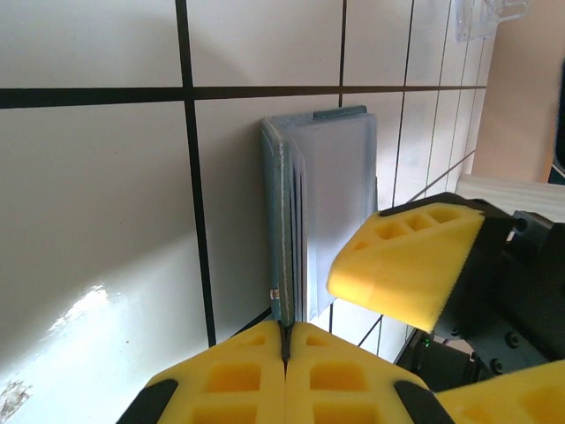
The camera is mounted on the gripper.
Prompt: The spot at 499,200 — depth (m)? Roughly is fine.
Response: It's roughly 0.48 m from the lens.

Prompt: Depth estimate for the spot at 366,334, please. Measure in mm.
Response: It's roughly 300 mm from the lens.

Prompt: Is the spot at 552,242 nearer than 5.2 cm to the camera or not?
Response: no

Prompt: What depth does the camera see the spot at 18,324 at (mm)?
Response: Its depth is about 82 mm.

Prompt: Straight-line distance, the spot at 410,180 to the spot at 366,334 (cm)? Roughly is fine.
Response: Straight line: 14 cm.

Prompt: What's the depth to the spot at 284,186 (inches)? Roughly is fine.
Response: Around 5 in.

